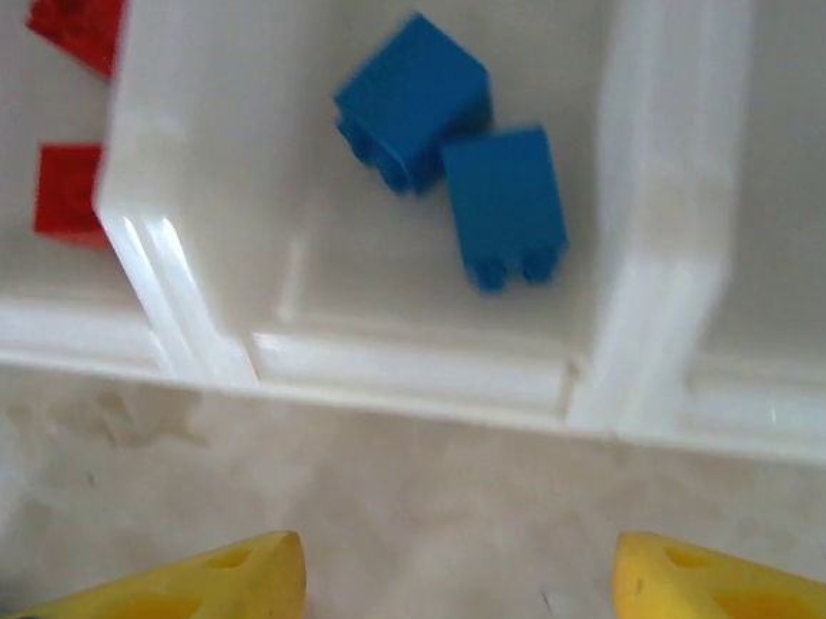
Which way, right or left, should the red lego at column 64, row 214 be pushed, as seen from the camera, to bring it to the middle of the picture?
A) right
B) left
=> A) right
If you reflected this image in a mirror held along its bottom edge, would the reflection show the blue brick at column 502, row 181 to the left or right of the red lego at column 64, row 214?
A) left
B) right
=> B) right
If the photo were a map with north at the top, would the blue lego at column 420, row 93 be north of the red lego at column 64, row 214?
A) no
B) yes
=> B) yes
